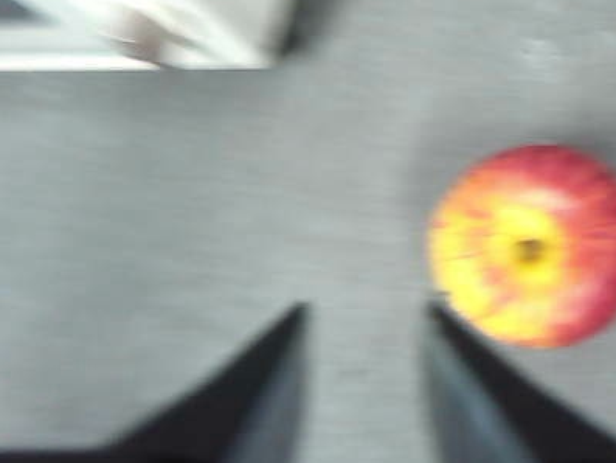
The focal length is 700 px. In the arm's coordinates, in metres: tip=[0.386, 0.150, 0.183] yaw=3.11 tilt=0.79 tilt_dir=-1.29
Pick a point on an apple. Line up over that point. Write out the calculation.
Apple: pixel (539, 238)
Going straight down, the gripper lands at: (493, 393)
Offset right in the image ≈ 0.027 m
Offset up in the image ≈ 0.047 m
Image right, in the arm's axes = (cos(yaw), sin(yaw)) = (cos(3.11), sin(3.11)) = (-1.000, 0.032)
Image up, in the arm's axes = (-sin(yaw), cos(yaw)) = (-0.032, -1.000)
Move = offset right × image right + offset up × image up = 0.027 × (-1.000, 0.032) + 0.047 × (-0.032, -1.000) = (-0.029, -0.046) m
Target = tip + move = (0.386, 0.150) + (-0.029, -0.046) = (0.357, 0.104) m
Length of the move = √((-0.029)² + (-0.046)²) = 0.054 m
Already lined up (within 0.02 m)? 0.054 ≥ 0.02, so no
